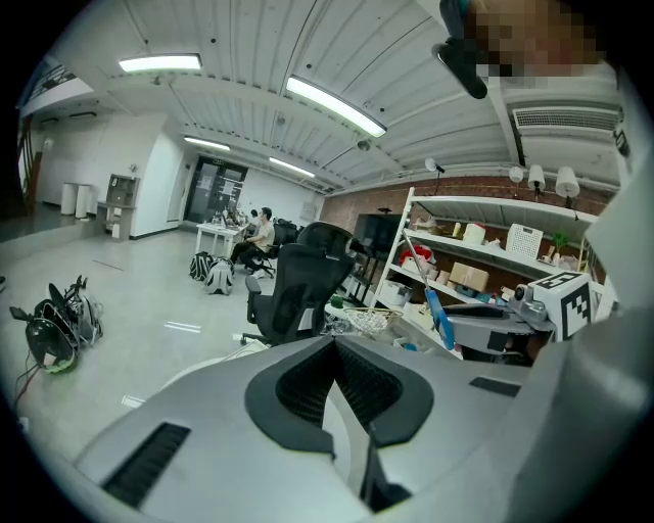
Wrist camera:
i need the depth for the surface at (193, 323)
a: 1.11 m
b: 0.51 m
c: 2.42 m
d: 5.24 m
a

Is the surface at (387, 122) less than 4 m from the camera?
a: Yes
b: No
a

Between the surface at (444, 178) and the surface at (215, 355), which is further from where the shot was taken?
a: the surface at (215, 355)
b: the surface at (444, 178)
b

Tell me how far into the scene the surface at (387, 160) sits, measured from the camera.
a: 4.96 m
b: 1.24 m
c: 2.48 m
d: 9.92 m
c

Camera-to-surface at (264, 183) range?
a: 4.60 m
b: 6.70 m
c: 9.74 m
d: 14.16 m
a

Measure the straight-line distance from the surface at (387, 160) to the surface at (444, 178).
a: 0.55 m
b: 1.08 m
b

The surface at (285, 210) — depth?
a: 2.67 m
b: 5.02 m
b

